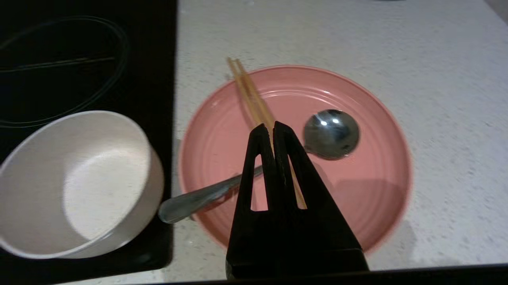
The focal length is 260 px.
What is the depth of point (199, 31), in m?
0.36
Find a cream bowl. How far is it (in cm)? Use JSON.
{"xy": [79, 178], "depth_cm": 24.5}
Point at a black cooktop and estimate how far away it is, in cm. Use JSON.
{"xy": [79, 59], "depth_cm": 34.1}
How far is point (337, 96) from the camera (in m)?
0.27
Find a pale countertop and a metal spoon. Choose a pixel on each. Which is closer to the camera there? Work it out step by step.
Pale countertop: at (416, 59), depth ~ 31.2 cm
Metal spoon: at (331, 134), depth ~ 24.3 cm
Comparison: 24.3 < 31.2
Closer: metal spoon
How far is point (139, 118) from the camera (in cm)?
28.8
